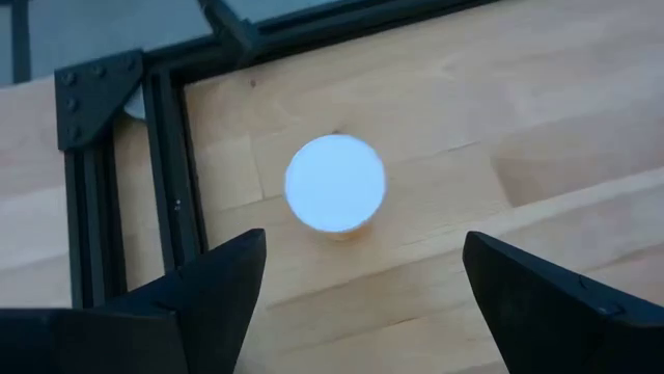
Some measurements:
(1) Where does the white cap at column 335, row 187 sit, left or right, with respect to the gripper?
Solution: left
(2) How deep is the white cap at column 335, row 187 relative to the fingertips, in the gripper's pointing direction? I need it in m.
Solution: 0.044
